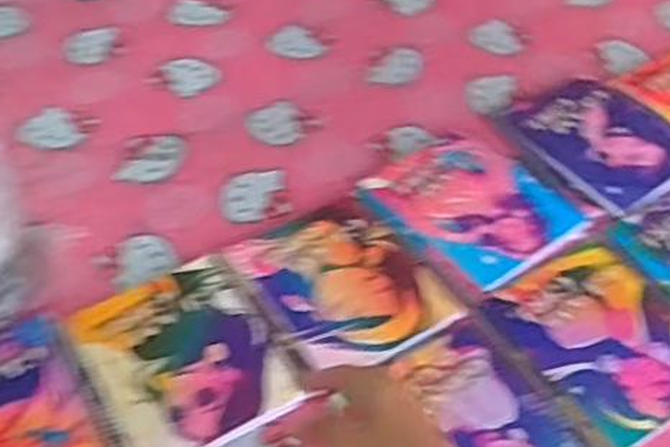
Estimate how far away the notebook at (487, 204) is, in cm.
88.0
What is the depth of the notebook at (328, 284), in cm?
80.7
